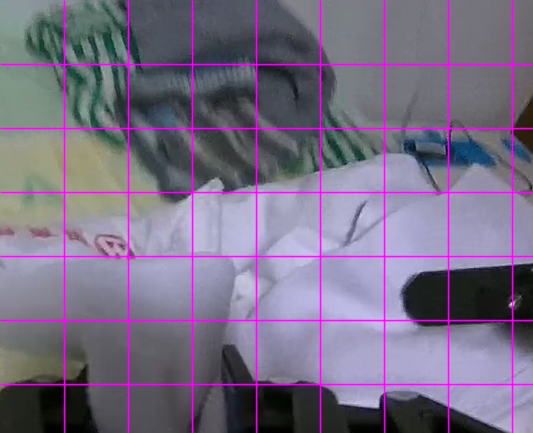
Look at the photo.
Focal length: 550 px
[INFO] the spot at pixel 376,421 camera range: 0.096 m
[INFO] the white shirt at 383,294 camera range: 0.186 m
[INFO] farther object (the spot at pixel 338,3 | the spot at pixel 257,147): The spot at pixel 338,3
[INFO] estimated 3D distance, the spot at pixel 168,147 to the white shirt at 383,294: 0.292 m
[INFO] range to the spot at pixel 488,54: 1.117 m
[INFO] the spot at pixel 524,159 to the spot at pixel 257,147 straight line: 1.003 m
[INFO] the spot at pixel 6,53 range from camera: 0.502 m
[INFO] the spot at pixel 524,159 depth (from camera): 1.243 m
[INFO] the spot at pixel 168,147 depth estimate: 0.439 m
